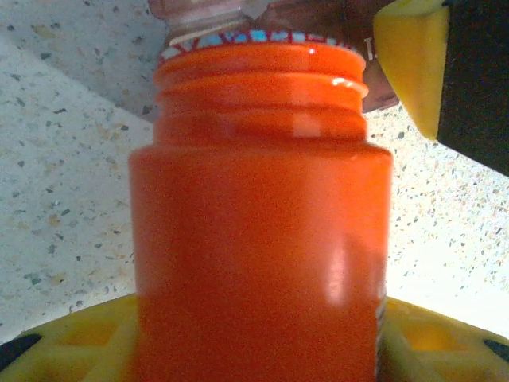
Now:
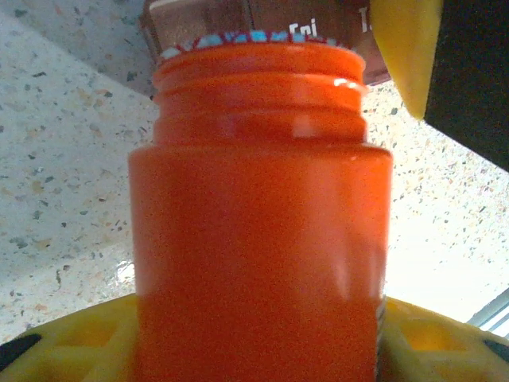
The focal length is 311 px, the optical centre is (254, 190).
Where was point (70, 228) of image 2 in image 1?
[84, 262]
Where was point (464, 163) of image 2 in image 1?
[475, 184]
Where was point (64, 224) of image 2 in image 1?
[78, 258]
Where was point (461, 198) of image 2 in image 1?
[476, 220]
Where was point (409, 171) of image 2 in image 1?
[421, 194]
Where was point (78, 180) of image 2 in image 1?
[93, 212]
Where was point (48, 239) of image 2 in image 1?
[63, 274]
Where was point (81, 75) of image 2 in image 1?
[99, 110]
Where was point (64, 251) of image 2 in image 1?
[78, 286]
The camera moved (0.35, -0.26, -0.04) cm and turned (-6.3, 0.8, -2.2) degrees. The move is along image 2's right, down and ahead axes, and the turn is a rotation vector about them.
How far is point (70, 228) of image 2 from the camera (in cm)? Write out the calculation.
Match in image 1: (84, 262)
Lens distortion: small
Corrected for the turn = (84, 262) rotated by (6.3, -0.8, 2.2) degrees = (79, 221)
Parallax in x = 79 - 70 = 9 px, too small to triangulate
Depth by eye ≈ 10.3 cm
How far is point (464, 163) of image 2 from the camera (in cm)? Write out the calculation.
Match in image 1: (475, 184)
Lens distortion: small
Corrected for the turn = (475, 184) rotated by (6.3, -0.8, 2.2) degrees = (471, 158)
Parallax in x = 471 - 464 = 7 px, too small to triangulate
Depth by eye ≈ 17.5 cm
